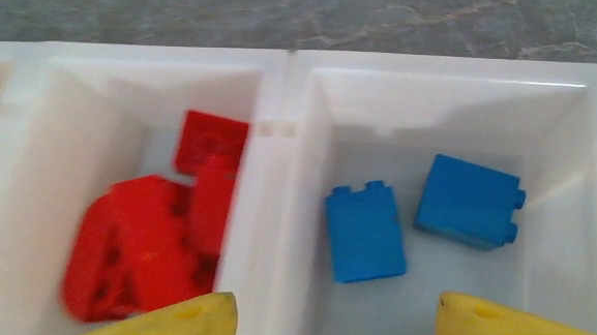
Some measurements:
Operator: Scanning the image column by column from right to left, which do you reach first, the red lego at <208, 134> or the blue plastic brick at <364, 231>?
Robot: The blue plastic brick
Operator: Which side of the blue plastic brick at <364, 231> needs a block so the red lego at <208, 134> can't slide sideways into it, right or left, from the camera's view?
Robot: Left
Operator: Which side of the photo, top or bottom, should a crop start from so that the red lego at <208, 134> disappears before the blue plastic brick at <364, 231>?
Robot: Top
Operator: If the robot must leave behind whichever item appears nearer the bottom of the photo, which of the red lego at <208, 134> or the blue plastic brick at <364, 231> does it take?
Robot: The red lego
